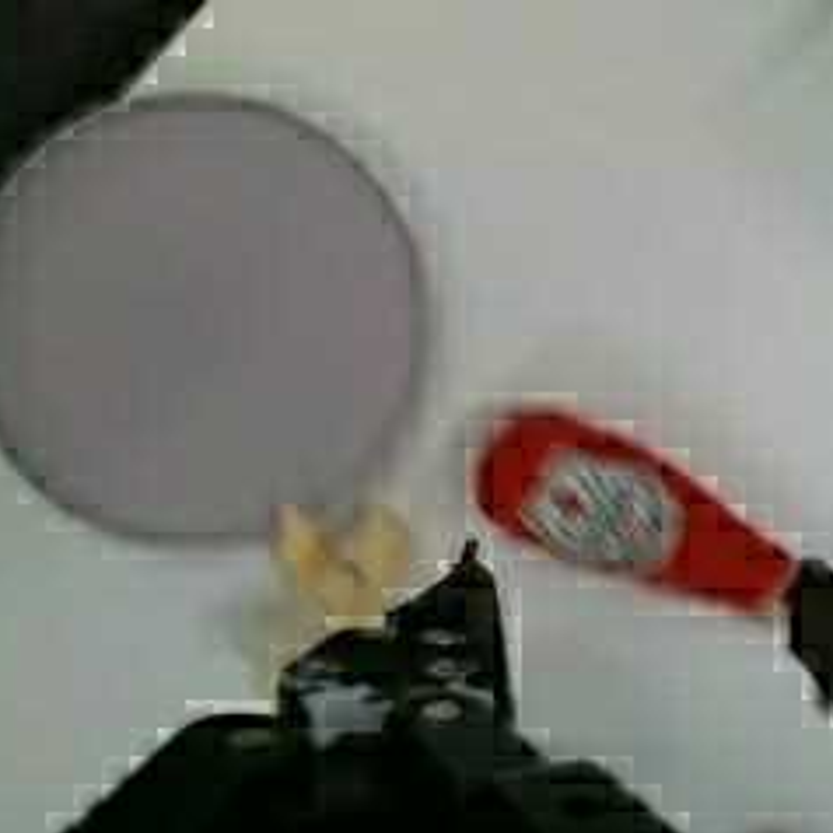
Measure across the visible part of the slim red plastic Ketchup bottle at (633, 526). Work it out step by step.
Physical span ~ 6.3 cm
Edge pixels: (615, 572), (659, 461)
Apparent span = sqrt((659 - 615)**2 + (572 - 461)**2) = 119 px
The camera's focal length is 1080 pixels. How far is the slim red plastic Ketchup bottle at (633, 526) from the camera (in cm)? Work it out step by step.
Distance from the camera = focal length * physical span / apparent span = 1080 * 6.3 / 119 = 57.2 cm
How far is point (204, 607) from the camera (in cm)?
57.5
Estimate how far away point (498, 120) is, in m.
0.587
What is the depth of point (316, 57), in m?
0.576
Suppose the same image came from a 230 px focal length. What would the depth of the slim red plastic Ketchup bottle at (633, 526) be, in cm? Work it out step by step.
Distance from the camera = focal length * physical span / apparent span = 230 * 6.3 / 119 = 12.2 cm
